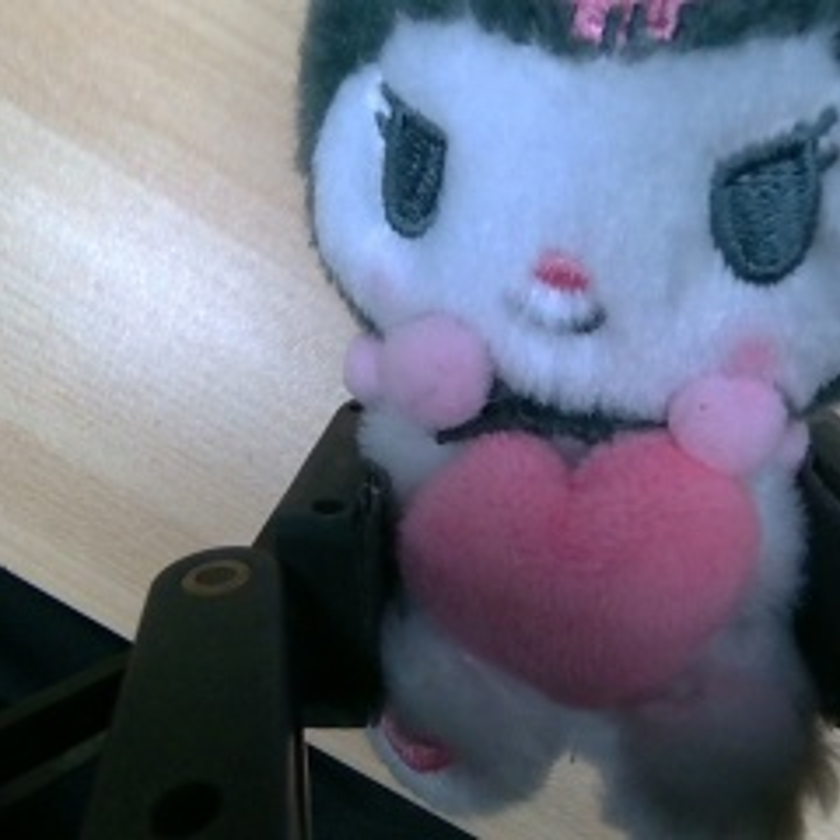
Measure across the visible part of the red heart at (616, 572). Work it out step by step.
Actual size ≈ 3.1 cm
Opposite edges: (452, 466), (713, 636)
Size in the image = √((713 - 452)² + (636 - 466)²) = 311 px
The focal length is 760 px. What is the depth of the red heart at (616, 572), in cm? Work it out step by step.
Distance from the camera = focal length × actual size / size in the image = 760 × 3.1 / 311 = 7.6 cm
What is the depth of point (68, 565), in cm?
16.9
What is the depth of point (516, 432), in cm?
7.9
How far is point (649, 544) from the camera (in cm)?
7.1
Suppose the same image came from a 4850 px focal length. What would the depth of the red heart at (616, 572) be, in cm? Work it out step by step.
Distance from the camera = focal length × actual size / size in the image = 4850 × 3.1 / 311 = 48.3 cm
